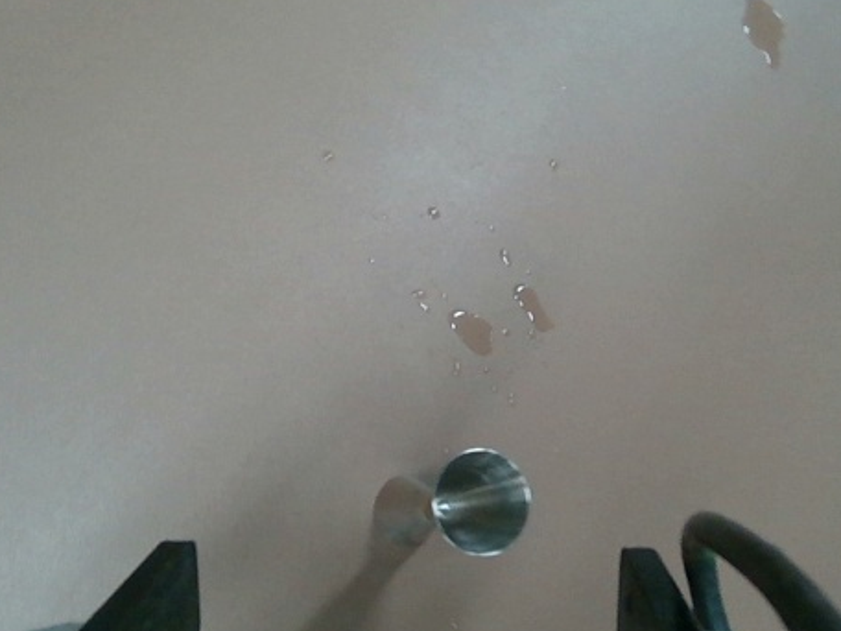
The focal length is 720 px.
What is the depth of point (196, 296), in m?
0.42
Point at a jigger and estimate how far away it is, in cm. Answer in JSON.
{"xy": [461, 515], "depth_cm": 32.9}
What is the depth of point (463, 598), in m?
0.43
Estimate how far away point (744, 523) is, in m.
0.52
